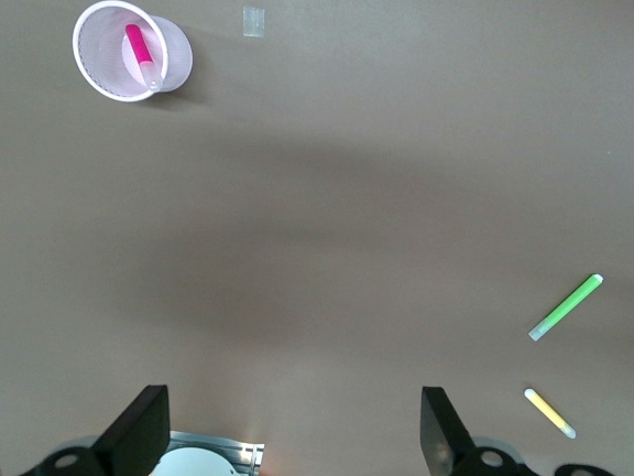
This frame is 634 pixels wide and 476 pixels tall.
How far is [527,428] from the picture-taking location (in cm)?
71.6

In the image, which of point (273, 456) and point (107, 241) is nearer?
point (107, 241)

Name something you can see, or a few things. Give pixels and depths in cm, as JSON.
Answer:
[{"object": "pink cup", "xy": [178, 58], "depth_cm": 46.1}]

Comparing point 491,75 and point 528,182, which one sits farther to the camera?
point 528,182

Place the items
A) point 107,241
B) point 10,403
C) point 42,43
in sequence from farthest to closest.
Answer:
1. point 10,403
2. point 107,241
3. point 42,43

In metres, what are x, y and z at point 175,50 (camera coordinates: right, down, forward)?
(-0.149, -0.198, 0.448)

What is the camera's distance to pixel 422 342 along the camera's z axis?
653 mm

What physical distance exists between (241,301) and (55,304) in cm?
27.9

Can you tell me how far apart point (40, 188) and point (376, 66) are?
466mm

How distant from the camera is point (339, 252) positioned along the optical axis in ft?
1.961

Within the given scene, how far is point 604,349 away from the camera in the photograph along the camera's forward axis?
65.3 cm

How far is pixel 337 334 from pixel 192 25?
0.458 metres

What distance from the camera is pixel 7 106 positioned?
0.529 metres

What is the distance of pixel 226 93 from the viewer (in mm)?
518

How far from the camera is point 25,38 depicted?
49.8 centimetres

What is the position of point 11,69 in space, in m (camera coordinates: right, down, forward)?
(-0.366, -0.201, 0.512)

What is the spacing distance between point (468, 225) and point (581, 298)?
20.4 centimetres

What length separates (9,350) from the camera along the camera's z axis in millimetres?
672
